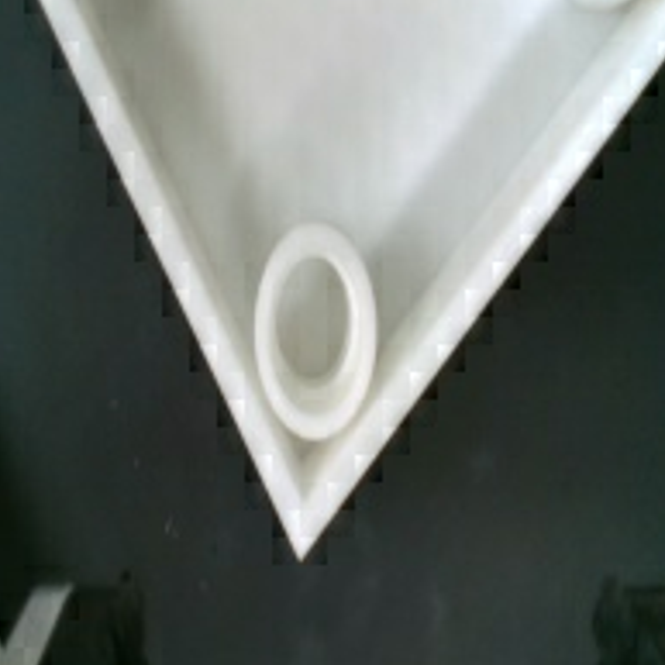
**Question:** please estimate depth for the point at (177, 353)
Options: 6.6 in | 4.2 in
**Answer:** 6.6 in

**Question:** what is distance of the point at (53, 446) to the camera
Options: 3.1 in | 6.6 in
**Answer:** 6.6 in

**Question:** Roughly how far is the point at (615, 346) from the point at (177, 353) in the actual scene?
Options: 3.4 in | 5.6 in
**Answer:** 5.6 in

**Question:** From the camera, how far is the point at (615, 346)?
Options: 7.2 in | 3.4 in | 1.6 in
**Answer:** 7.2 in

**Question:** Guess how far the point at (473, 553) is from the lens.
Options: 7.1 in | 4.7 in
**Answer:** 7.1 in

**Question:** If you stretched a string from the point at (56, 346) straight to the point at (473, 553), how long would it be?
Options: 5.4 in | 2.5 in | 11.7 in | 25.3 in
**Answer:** 5.4 in

